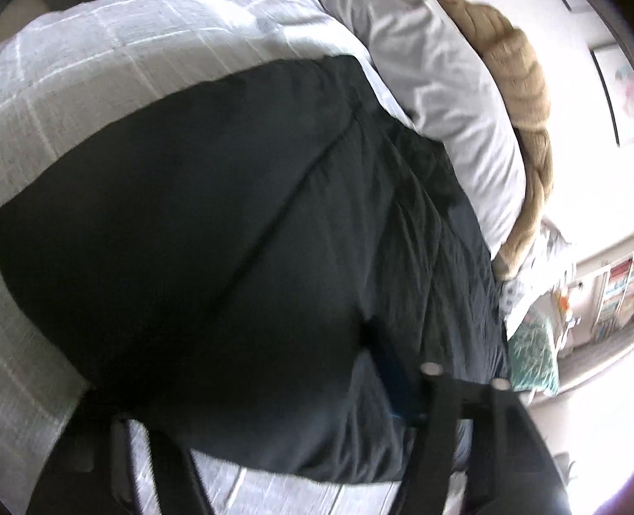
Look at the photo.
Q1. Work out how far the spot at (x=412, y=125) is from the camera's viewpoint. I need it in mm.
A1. Close to 345 mm.

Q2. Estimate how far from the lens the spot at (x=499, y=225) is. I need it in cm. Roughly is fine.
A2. About 41 cm.

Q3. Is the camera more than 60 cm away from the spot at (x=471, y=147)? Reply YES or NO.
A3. NO.

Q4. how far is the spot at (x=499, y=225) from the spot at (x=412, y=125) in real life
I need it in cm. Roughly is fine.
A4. They're about 26 cm apart.

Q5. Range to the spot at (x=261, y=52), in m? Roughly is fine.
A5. It's about 0.17 m away.

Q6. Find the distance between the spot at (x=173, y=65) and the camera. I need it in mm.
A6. Roughly 111 mm from the viewpoint.

